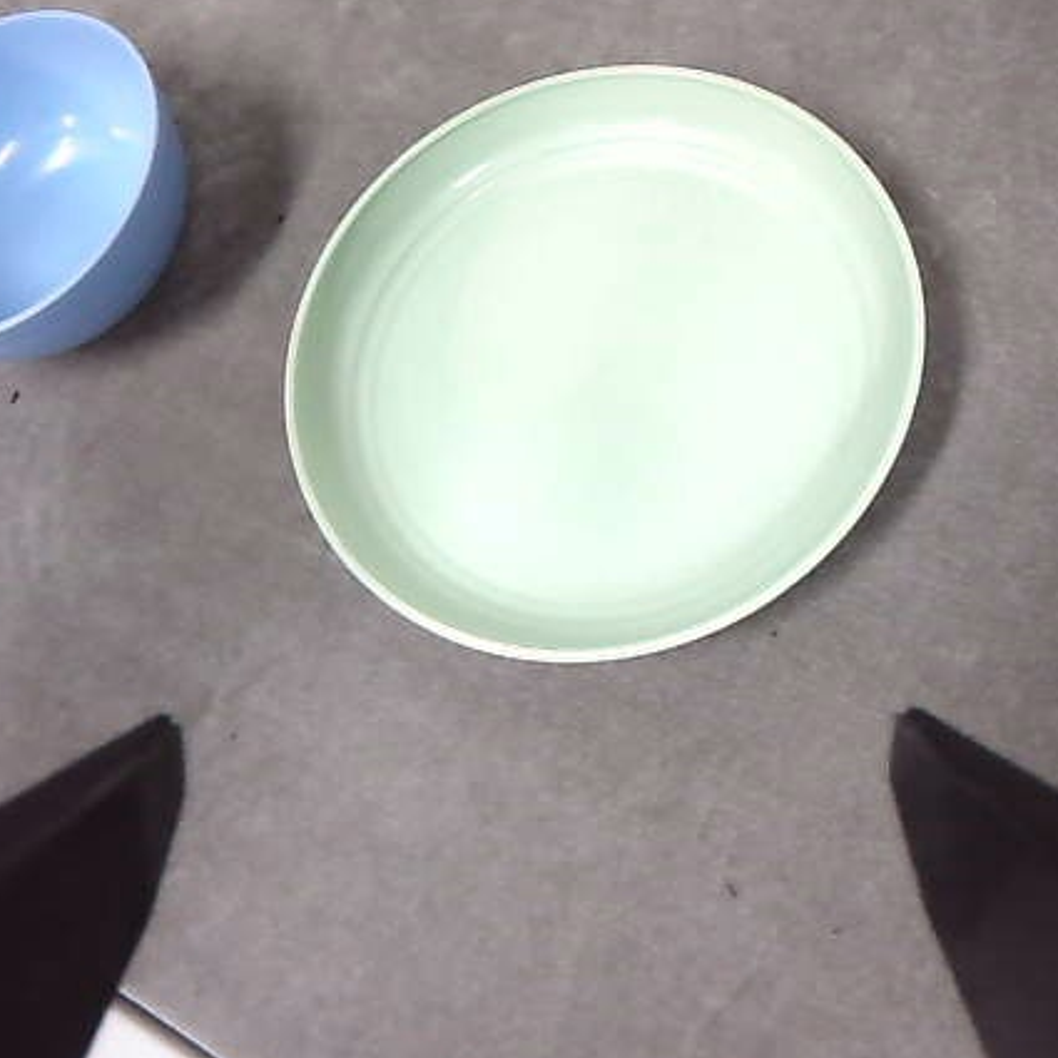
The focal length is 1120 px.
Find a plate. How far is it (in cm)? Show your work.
Position in the image: (603, 364)
Opposite edges: (287, 364), (919, 364)
Size in pixels = 919 − 287 = 632 px
True size ≈ 19.9 cm
Depth = focal length × true size / size in pixels = 1120 × 19.9 / 632 = 35.3 cm
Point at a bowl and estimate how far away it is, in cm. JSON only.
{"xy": [6, 207], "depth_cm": 44.9}
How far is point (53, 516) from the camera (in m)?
0.408
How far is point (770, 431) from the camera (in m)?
0.342
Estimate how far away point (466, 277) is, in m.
0.387
